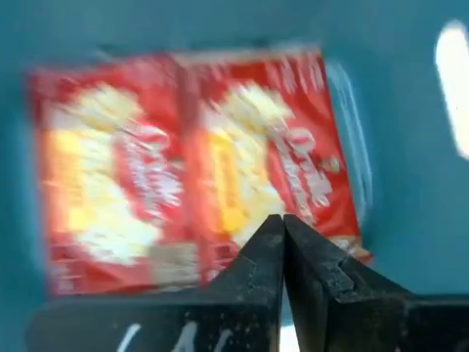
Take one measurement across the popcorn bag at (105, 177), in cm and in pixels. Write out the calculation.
True size ≈ 8.7 cm
Endpoints: (41, 184), (184, 169)
Size in pixels = sqrt((184 - 41)^2 + (184 - 169)^2) = 144 px
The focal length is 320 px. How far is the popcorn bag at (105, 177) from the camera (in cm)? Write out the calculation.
Depth = focal length * true size / size in pixels = 320 * 8.7 / 144 = 19.3 cm
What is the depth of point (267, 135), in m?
0.202
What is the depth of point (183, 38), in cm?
20.1
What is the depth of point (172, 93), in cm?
20.1
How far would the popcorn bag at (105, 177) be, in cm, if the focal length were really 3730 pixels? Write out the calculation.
Depth = focal length * true size / size in pixels = 3730 * 8.7 / 144 = 225.4 cm
